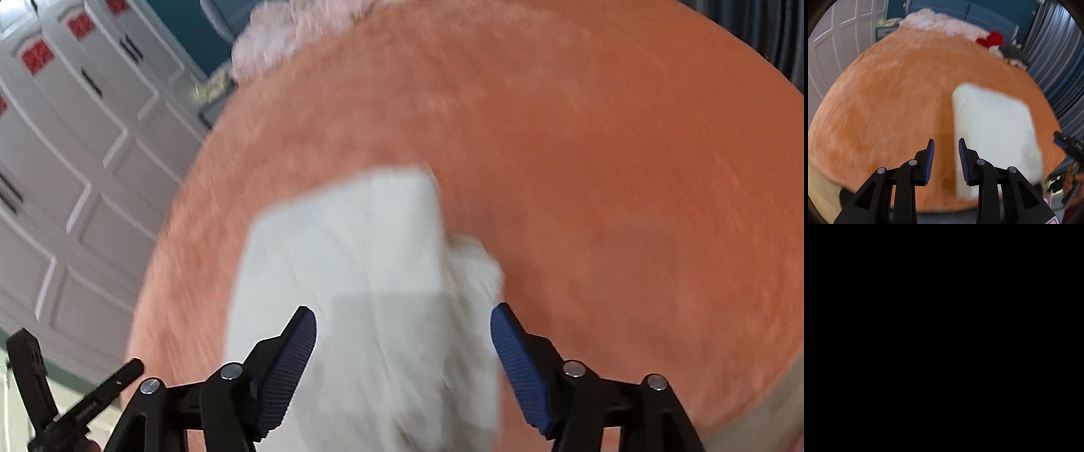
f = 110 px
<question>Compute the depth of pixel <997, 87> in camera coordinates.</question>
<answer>52.1 cm</answer>
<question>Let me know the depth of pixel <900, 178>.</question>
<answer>6.0 cm</answer>
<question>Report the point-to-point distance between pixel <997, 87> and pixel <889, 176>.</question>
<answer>59.1 cm</answer>
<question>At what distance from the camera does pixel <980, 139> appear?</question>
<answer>21.6 cm</answer>
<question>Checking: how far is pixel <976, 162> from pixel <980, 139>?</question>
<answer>14.1 cm</answer>
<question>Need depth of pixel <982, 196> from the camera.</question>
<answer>5.0 cm</answer>
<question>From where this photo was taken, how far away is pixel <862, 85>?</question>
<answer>31.5 cm</answer>
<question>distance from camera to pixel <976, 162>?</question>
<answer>8.4 cm</answer>
